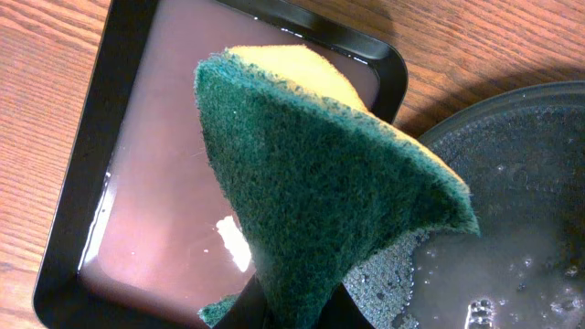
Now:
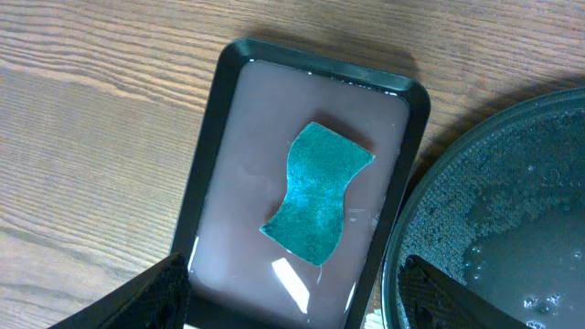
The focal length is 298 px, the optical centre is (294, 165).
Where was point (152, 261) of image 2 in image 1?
[31, 251]
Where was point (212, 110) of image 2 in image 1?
[111, 51]
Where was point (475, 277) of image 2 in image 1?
[425, 282]
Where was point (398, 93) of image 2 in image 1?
[368, 62]
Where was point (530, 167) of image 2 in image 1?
[500, 167]
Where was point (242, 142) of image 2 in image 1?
[160, 103]
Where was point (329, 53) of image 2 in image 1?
out of view
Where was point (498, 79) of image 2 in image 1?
[484, 60]
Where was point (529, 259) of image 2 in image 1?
[482, 264]
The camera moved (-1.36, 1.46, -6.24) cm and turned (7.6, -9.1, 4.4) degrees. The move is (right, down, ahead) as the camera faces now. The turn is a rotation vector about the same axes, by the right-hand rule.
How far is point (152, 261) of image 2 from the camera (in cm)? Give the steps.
Same point in image 1: (31, 251)
Lens distortion: small
With the camera's turn undone = (31, 251) rotated by (-7.6, 9.1, -4.4) degrees = (103, 300)
Disparity in x = 103 - 152 = -49 px
Pixels from centre = 103 - 294 = -191 px
Depth = (focal length × move right - pixels from centre × move ahead) / disparity = (298 × (-1.36) - (-191) × (-6.24)) / (-49) = (-405.28 - 1191.84) / (-49) = -1597.12 / (-49) = 32.6 cm
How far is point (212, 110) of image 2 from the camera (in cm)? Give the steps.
Same point in image 1: (111, 51)
Lens distortion: small
With the camera's turn undone = (111, 51) rotated by (-7.6, 9.1, -4.4) degrees = (170, 112)
Disparity in x = 170 - 212 = -42 px
Pixels from centre = 170 - 294 = -124 px
Depth = (focal length × move right - pixels from centre × move ahead) / disparity = (298 × (-1.36) - (-124) × (-6.24)) / (-42) = (-405.28 - 773.76) / (-42) = -1179.04 / (-42) = 28.1 cm
